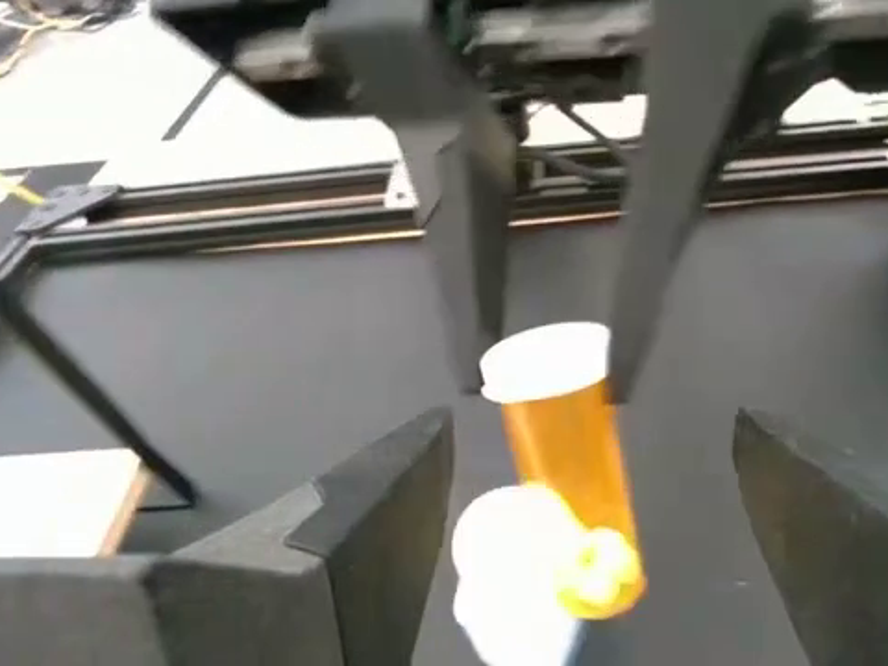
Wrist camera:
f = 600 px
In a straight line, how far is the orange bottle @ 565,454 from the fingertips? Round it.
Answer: It measures 2 centimeters.
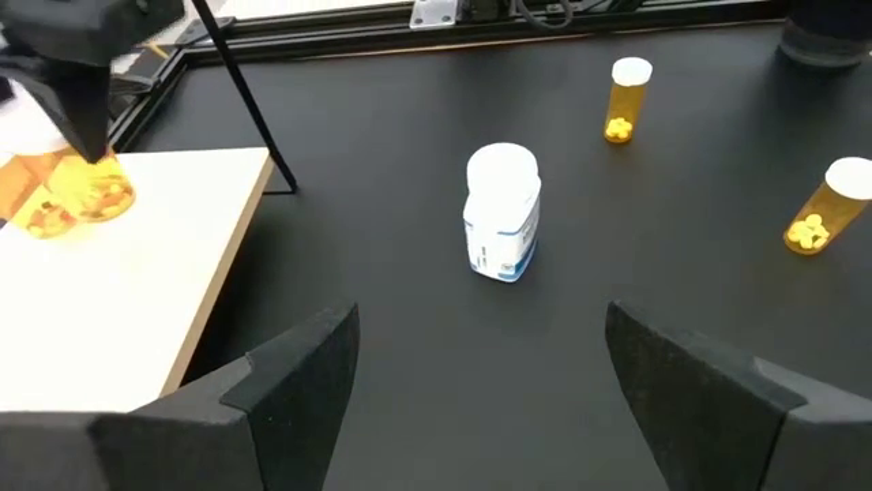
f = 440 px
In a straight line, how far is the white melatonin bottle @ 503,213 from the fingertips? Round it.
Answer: It measures 15 centimeters.
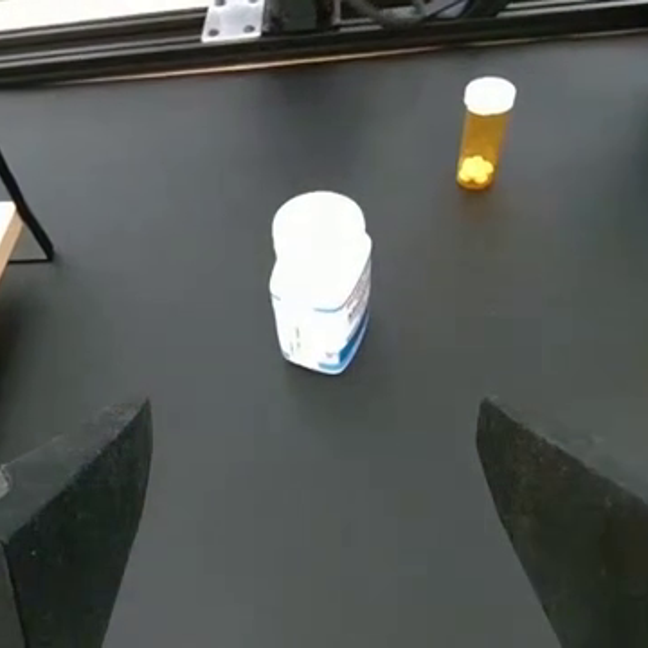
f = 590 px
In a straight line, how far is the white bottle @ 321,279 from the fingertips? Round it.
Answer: It measures 15 centimeters.
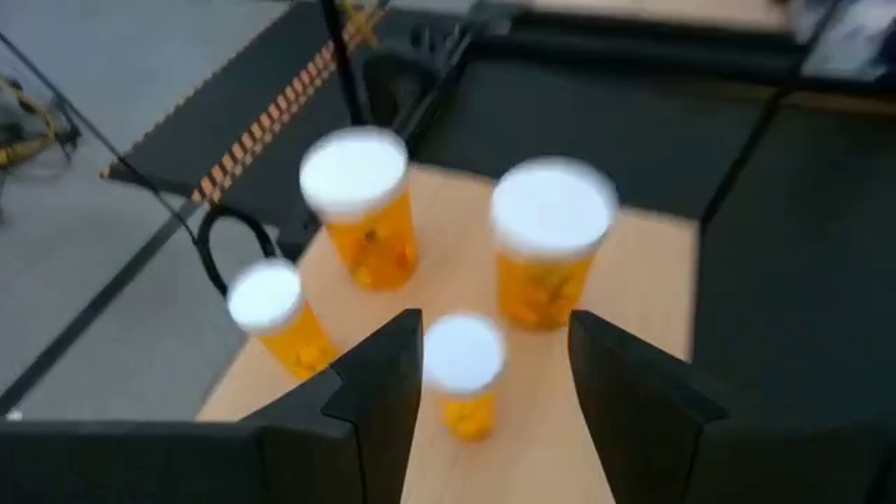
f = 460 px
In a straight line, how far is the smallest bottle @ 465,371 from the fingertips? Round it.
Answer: It measures 4 centimeters.
